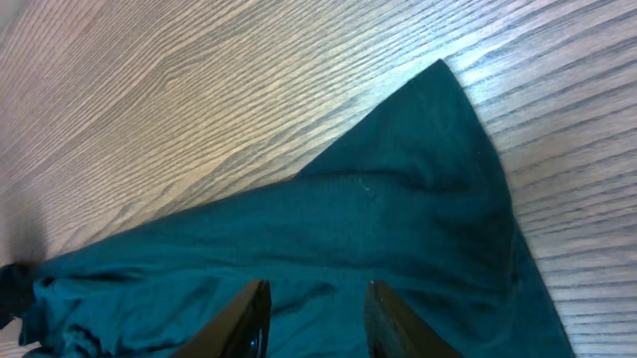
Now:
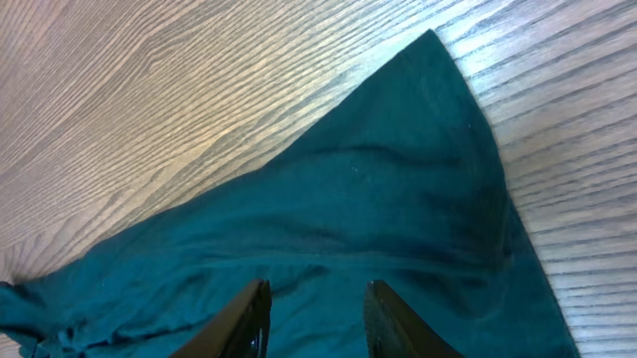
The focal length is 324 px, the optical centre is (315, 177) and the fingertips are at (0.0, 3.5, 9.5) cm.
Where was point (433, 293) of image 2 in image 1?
[441, 317]
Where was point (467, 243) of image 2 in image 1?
[476, 267]
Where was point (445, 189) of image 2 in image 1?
[453, 213]
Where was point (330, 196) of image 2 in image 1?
[339, 216]
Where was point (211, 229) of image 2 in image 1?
[216, 236]
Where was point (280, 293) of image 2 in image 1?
[285, 311]
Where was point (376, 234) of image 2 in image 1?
[385, 252]
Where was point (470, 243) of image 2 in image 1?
[477, 268]
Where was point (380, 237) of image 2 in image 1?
[389, 255]
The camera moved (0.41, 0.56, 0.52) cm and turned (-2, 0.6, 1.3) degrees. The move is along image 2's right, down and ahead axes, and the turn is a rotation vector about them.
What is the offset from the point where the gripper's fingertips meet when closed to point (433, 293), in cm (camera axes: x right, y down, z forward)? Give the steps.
In image 1: (441, 317)
Lens distortion: small
With the camera's turn undone = (441, 317) rotated by (2, -0.6, -1.3) degrees = (438, 300)
Disparity in y = 300 − 293 = 7 px, too small to triangulate
Estimated depth ≈ 19.8 cm
Right of the camera = (x − centre x) × depth / focal length = (433 − 315) × 19.8 / 324 = 7.2 cm
Down from the camera = (y − centre y) × depth / focal length = (293 − 177) × 19.8 / 324 = 7.1 cm
From the fingertips = (right, down, depth) − fingertips = (7.2, 7.1, 19.8) − (0.0, 3.5, 9.5) = (7.2, 3.6, 10.3) cm
Between the fingers? no
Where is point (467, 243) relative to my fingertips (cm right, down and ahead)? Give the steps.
In image 1: (476, 267)
Lens distortion: small
With the camera's turn undone = (476, 267) rotated by (2, -0.6, -1.3) degrees = (472, 251)
Disparity in y = 251 − 243 = 8 px, too small to triangulate
Estimated depth ≈ 18.6 cm
Right of the camera = (x − centre x) × depth / focal length = (467 − 315) × 18.6 / 324 = 8.7 cm
Down from the camera = (y − centre y) × depth / focal length = (243 − 177) × 18.6 / 324 = 3.8 cm
From the fingertips = (right, down, depth) − fingertips = (8.7, 3.8, 18.6) − (0.0, 3.5, 9.5) = (8.7, 0.3, 9.1) cm
Between the fingers? no
